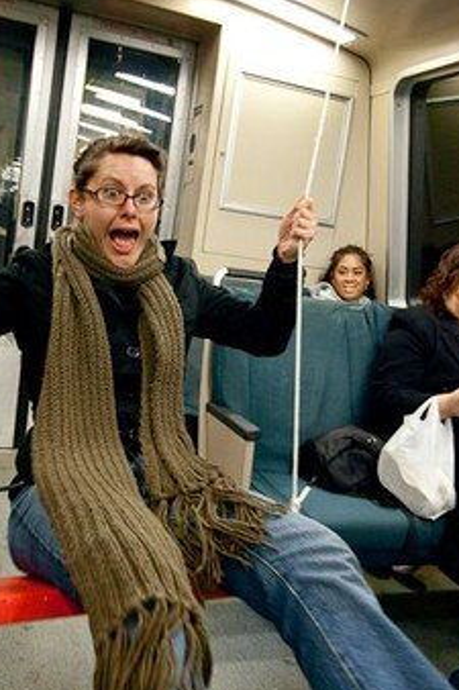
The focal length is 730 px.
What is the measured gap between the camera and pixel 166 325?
5.40 ft

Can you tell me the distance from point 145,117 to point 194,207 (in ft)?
2.62

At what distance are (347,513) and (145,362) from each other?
87cm

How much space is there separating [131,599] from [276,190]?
3767mm

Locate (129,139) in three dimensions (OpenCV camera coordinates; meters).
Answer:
(-0.23, -0.47, 1.68)

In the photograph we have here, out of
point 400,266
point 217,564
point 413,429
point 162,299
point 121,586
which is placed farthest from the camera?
point 400,266

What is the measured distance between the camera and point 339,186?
457cm

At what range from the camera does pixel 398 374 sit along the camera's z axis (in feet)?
8.37

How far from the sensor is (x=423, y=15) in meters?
3.73

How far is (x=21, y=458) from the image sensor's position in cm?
165

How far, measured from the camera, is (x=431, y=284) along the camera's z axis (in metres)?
2.75

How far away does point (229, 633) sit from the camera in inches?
93.9

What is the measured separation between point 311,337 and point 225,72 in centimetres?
233

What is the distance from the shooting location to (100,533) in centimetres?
126

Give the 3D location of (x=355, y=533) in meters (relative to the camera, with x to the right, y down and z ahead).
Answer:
(0.37, 0.55, 2.11)

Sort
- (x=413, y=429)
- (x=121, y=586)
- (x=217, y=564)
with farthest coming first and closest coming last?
1. (x=413, y=429)
2. (x=217, y=564)
3. (x=121, y=586)

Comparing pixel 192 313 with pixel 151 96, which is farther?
pixel 151 96

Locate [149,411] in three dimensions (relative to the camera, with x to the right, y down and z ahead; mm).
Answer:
(-178, 150, 1633)

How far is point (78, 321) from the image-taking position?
5.23 feet

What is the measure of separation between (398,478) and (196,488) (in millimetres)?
923

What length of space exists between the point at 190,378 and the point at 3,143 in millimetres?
2639

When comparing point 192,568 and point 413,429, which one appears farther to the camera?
point 413,429

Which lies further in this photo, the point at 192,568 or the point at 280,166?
the point at 280,166
